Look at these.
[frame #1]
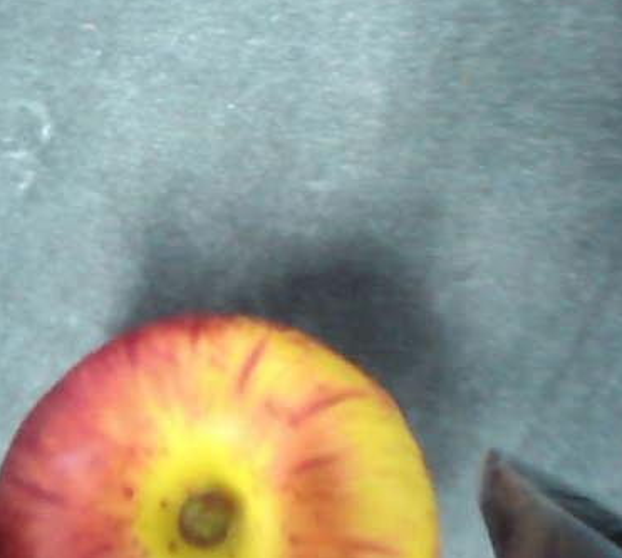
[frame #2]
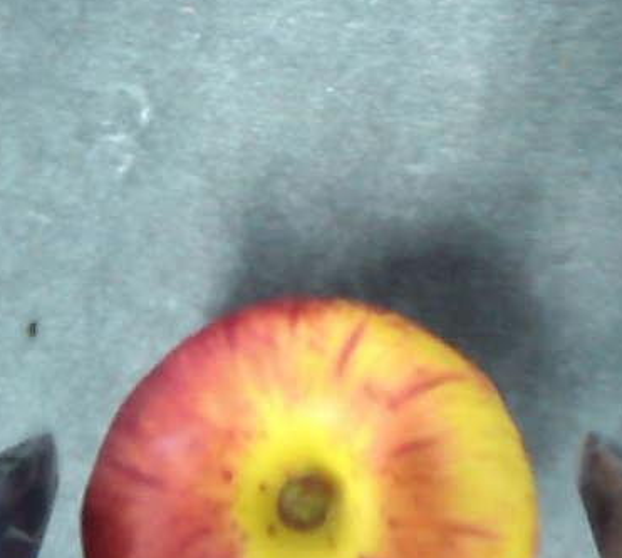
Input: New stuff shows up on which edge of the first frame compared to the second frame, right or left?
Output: right
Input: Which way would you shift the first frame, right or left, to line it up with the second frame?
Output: right
